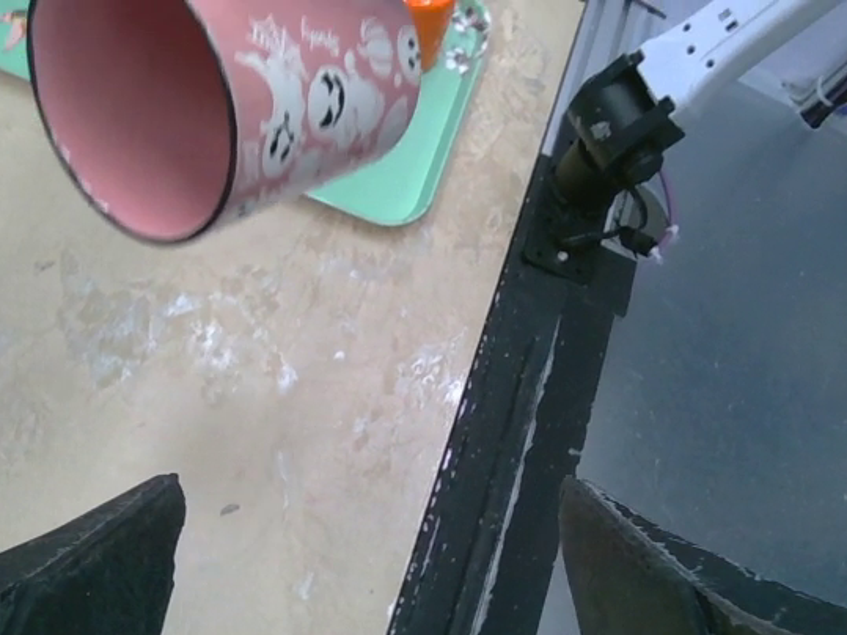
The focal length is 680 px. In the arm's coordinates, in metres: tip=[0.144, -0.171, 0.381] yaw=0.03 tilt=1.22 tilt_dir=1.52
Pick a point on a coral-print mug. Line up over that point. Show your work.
Coral-print mug: at (198, 140)
Spot straight below the gripper: (281, 596)
Gap right in the image ≈ -0.052 m
Gap up in the image ≈ 0.127 m
Image right, in the arm's axes = (cos(yaw), sin(yaw)) = (cos(0.03), sin(0.03)) = (1.000, 0.030)
Image up, in the arm's axes = (-sin(yaw), cos(yaw)) = (-0.030, 1.000)
Move = gap right × image right + gap up × image up = -0.052 × (1.000, 0.030) + 0.127 × (-0.030, 1.000) = (-0.056, 0.125) m
New position = tip + move = (0.144, -0.171) + (-0.056, 0.125) = (0.088, -0.046) m
Distance to move = √((-0.056)² + 0.125²) = 0.137 m
Already lined up (within 0.02 m)? 0.137 ≥ 0.02, so no
